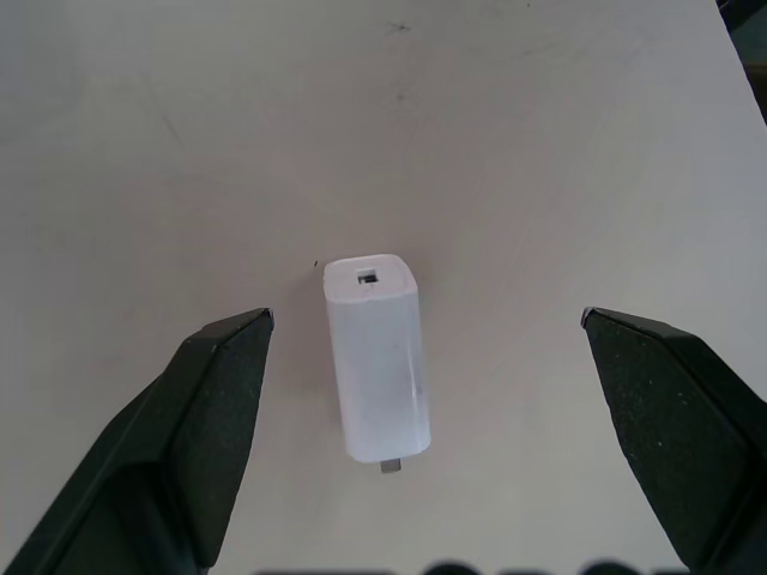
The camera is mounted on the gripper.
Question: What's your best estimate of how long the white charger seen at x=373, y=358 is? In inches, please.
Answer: 2.2 inches

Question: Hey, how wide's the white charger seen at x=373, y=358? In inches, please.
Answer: 0.9 inches

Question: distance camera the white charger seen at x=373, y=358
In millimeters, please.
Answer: 115 millimeters

